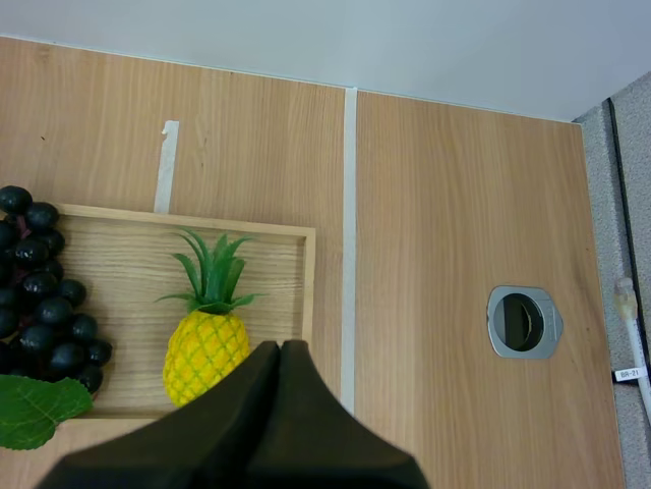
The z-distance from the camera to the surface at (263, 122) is 0.37 meters.
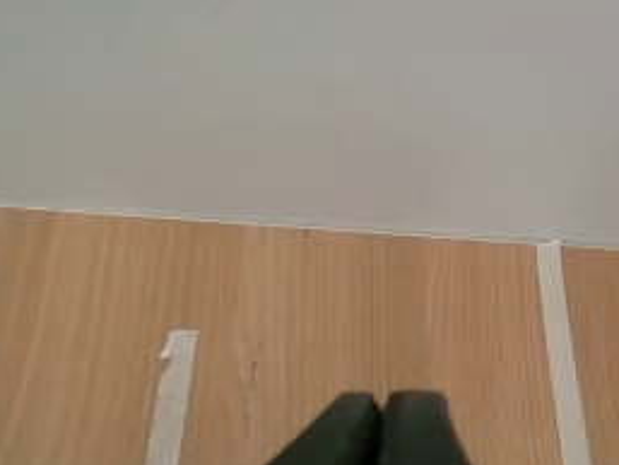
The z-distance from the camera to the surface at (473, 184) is 0.42 meters.
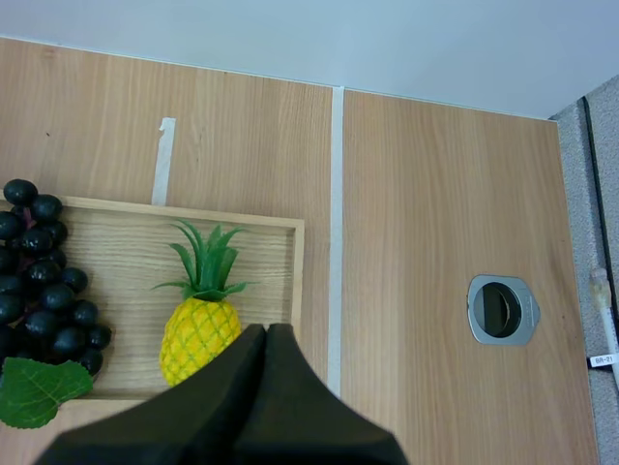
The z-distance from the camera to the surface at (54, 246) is 0.29 meters.
